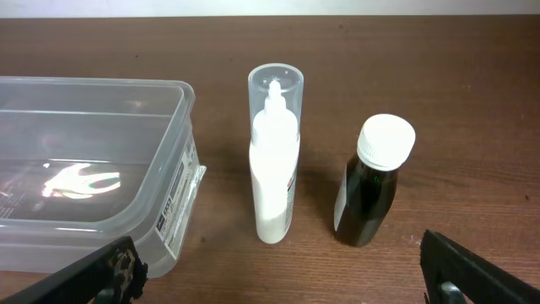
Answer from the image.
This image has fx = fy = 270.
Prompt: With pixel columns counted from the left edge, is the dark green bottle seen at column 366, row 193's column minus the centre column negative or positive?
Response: positive

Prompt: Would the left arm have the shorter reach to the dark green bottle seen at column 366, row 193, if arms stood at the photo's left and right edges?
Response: no

